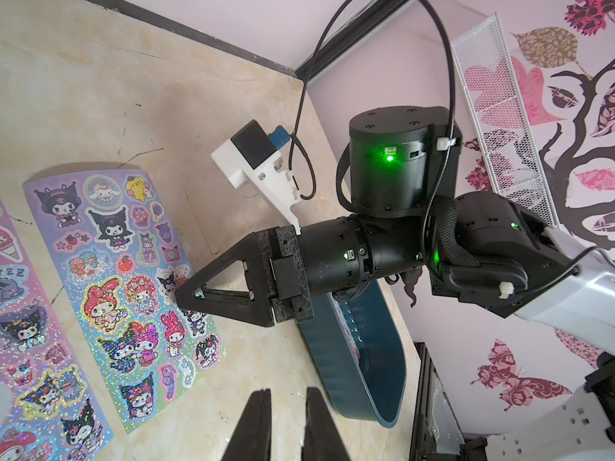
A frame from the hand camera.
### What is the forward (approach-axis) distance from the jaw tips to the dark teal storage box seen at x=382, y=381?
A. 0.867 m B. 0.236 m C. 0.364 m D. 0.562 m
B

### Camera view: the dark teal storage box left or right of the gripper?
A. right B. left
A

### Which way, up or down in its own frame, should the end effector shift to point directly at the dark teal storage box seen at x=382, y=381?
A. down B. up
A

